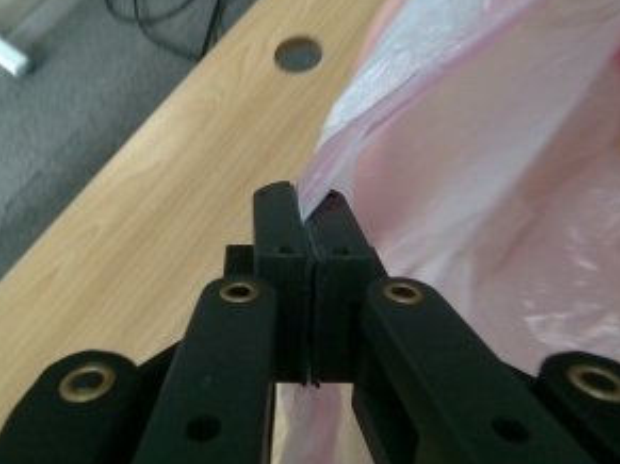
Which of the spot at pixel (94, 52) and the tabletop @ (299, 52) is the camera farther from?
the spot at pixel (94, 52)
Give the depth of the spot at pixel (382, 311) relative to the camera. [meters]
around 0.076 meters
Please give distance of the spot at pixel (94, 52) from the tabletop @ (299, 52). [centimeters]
around 112.6 centimeters
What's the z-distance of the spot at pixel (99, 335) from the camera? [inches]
around 14.5 inches
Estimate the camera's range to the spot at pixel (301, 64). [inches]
around 18.3 inches
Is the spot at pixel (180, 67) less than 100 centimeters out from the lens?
no
